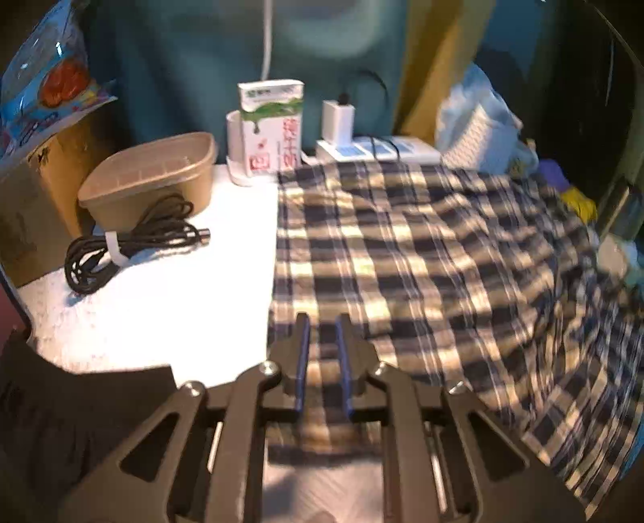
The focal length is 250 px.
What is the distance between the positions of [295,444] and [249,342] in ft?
0.24

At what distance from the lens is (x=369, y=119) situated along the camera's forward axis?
31.7 centimetres

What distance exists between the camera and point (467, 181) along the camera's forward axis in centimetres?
27.4

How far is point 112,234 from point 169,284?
78 millimetres

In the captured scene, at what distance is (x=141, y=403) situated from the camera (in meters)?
0.09

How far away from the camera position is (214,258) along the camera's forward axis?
0.20 meters

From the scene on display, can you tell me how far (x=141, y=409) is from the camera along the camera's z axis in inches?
3.55

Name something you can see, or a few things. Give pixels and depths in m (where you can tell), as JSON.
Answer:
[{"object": "plaid pants", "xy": [423, 258], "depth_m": 0.210}, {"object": "white table", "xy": [169, 306], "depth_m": 0.160}, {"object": "carton", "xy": [272, 125], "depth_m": 0.231}, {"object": "coiled black cable", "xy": [125, 246]}, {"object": "brown tub", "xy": [153, 177], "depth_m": 0.179}, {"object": "charger", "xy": [338, 121], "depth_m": 0.285}]

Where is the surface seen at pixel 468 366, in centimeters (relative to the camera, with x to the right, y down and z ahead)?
(10.4, 7.6, 14.2)

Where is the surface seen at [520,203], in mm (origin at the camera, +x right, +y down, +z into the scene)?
(283, -81, 261)

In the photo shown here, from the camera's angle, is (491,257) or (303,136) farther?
(303,136)

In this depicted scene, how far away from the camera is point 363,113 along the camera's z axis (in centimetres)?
30.4

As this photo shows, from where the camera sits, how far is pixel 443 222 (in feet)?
0.78

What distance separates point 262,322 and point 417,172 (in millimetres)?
241

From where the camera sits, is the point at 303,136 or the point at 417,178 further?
the point at 303,136

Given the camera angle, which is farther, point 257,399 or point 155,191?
point 155,191

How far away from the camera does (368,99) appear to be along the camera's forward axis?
28.4 cm

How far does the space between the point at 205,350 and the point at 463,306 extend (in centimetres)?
19.7
